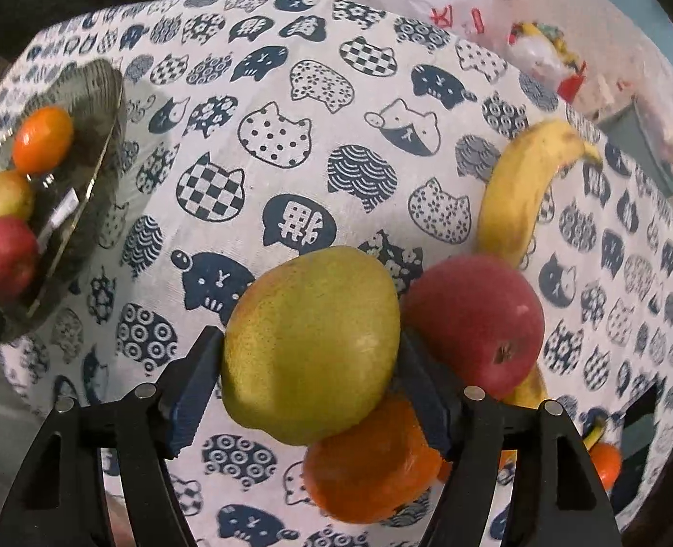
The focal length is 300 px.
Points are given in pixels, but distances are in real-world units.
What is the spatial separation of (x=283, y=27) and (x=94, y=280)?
8.80 inches

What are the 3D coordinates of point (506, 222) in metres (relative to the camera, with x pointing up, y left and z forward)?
(0.026, -0.094, 0.143)

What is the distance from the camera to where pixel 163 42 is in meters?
0.17

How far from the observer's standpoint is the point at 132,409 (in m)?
0.06

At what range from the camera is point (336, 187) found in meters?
0.16

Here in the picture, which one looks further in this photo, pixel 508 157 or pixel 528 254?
pixel 528 254

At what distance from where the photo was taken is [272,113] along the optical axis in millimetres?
149

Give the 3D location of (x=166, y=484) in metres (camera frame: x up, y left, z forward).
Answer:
(-0.046, 0.034, 0.043)

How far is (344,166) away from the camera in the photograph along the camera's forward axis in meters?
0.16

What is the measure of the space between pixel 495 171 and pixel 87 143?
0.33 metres

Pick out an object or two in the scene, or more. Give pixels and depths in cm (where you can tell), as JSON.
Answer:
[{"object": "banana", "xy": [523, 187], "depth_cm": 13.9}, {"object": "red apple", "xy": [475, 322], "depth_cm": 10.4}, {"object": "small orange", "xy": [608, 462]}]

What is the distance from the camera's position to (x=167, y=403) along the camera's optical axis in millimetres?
67

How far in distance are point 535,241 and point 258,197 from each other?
181 mm

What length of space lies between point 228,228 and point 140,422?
10.7 centimetres

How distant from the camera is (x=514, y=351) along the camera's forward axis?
0.10m

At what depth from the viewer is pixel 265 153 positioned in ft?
0.49

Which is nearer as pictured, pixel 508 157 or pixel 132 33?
pixel 508 157

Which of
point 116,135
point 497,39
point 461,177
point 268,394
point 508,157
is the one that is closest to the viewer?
point 268,394
